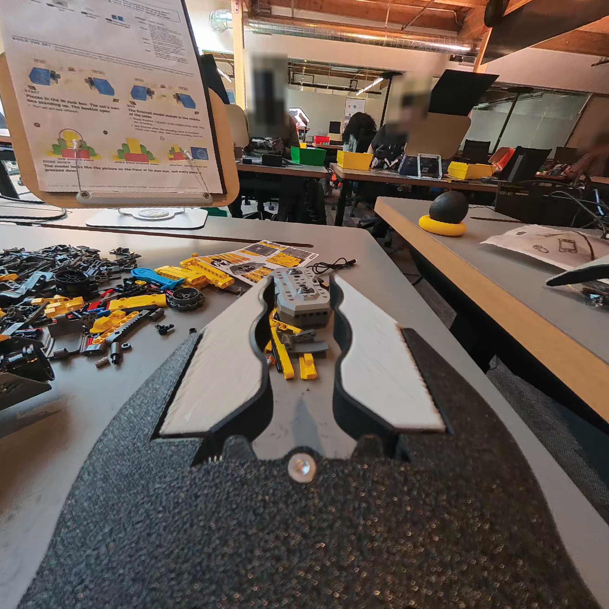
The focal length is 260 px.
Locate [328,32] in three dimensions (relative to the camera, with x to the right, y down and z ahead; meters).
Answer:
(0.457, -5.265, 4.946)

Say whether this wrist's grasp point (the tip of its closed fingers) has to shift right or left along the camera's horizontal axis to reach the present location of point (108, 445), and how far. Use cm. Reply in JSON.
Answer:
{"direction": "left", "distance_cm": 4.5}

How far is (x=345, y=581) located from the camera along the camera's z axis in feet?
0.126

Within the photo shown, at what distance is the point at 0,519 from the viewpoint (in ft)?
0.444

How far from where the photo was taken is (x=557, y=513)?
16.1 cm

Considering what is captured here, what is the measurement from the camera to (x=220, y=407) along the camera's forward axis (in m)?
0.068

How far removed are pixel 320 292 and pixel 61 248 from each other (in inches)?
16.10

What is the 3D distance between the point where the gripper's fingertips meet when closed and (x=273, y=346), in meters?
0.126

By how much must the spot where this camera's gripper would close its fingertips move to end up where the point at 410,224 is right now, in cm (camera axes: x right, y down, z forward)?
(18.3, -12.4, 28.8)

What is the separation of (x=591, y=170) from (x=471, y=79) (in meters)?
3.714

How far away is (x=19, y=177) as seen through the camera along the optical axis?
118.22 inches

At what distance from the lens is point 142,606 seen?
0.036 meters

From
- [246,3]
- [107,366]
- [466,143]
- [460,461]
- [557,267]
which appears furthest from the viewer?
[246,3]

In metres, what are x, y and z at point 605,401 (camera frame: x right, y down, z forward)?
(0.196, 0.063, 0.166)

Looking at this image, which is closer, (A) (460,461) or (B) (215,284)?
(A) (460,461)

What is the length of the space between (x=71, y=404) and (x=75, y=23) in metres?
0.636

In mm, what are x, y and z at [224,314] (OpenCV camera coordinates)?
(-32, 4, 103)

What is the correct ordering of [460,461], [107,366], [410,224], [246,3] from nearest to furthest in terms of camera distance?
[460,461], [107,366], [410,224], [246,3]

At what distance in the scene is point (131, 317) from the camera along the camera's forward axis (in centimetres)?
27.2

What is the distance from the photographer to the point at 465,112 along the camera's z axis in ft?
4.875

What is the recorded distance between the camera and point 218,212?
2.066 m

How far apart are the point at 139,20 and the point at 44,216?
0.421m

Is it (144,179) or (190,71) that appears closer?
(144,179)

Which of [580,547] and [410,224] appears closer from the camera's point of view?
[580,547]

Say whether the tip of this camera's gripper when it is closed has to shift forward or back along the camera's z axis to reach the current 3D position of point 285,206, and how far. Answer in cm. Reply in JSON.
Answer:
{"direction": "forward", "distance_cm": 201.0}

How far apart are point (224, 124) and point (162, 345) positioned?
1.649 feet

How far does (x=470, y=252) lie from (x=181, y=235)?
505mm
